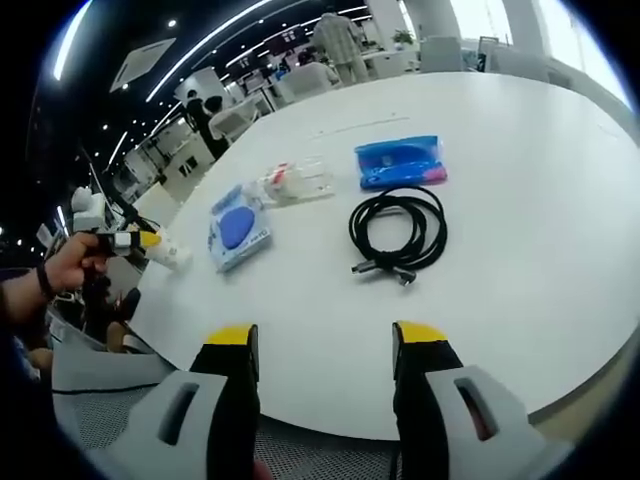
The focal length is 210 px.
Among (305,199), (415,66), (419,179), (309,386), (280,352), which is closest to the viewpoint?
(309,386)

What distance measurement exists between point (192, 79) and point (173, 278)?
5.90 metres

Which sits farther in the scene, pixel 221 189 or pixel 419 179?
pixel 221 189

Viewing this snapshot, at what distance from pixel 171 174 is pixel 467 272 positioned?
599.6 centimetres

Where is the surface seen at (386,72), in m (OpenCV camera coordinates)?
(0.835, -2.183, 2.093)

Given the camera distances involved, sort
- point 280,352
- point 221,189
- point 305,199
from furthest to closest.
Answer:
point 221,189, point 305,199, point 280,352

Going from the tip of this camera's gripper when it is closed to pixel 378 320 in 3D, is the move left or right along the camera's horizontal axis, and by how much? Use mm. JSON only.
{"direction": "right", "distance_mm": 39}

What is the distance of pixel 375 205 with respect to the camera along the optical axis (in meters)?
0.26

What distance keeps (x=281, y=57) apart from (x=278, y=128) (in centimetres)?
278.3

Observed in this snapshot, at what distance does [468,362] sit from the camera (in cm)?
12.1

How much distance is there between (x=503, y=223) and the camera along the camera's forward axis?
0.589 ft

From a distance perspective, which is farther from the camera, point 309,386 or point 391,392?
point 309,386

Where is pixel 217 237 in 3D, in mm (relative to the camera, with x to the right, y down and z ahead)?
(-202, 2, 367)

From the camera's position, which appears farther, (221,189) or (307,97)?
(307,97)

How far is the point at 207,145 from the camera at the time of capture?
9.773 ft

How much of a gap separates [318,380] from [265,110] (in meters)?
3.86

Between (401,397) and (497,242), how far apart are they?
201 millimetres

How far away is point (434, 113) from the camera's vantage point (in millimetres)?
398

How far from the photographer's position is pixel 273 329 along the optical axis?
21.4 cm

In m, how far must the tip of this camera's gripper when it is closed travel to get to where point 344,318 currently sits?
0.07

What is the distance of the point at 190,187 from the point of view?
3326 mm

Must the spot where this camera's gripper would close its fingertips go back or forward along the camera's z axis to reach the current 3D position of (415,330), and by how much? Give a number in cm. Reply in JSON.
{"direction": "back", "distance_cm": 3.8}

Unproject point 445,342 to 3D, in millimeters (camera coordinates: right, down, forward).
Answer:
(56, 49, 76)

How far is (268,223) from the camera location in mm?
332

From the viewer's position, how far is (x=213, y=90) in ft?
12.46

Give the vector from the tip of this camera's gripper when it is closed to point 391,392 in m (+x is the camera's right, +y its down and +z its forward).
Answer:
(0.045, 0.073, 0.005)

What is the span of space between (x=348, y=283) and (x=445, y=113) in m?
0.47
